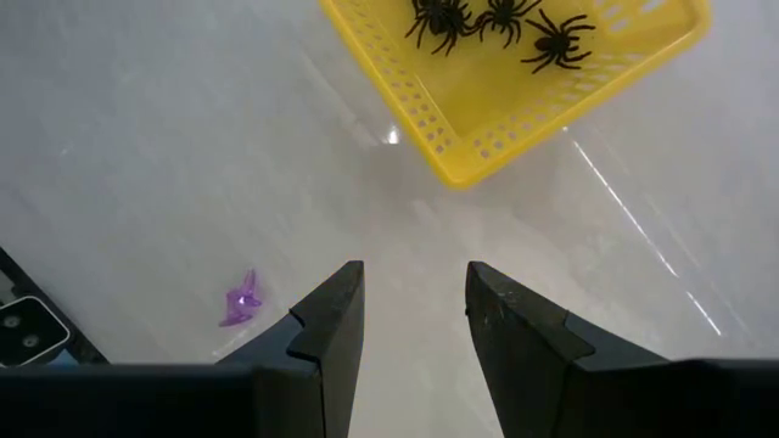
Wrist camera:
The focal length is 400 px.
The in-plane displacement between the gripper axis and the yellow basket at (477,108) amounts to 3.6cm right and 3.6cm up.
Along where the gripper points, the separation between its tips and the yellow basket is 11.7cm.
